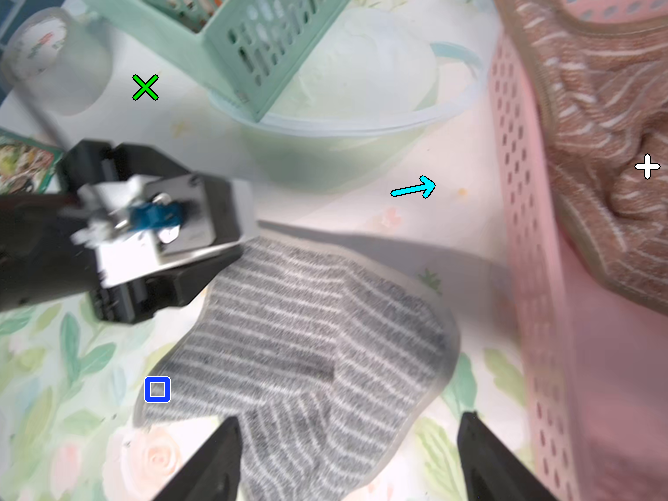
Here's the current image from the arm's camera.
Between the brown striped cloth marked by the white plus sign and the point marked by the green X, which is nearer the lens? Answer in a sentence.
Comparing the point marked by the green X and the brown striped cloth marked by the white plus sign, the smaller distance from the camera belongs to the brown striped cloth marked by the white plus sign.
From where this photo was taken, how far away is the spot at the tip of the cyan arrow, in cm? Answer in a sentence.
Seen from the camera, the spot at the tip of the cyan arrow lies at a depth of 25.1 cm.
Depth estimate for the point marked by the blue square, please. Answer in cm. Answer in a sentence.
The estimated depth of the point marked by the blue square from the camera is 23.5 cm.
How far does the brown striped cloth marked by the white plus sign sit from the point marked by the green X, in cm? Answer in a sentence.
The distance of the point marked by the green X from the brown striped cloth marked by the white plus sign is about 46.8 cm.
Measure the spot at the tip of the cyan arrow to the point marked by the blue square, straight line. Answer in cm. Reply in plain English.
Straight-line distance, the spot at the tip of the cyan arrow to the point marked by the blue square: 27.2 cm.
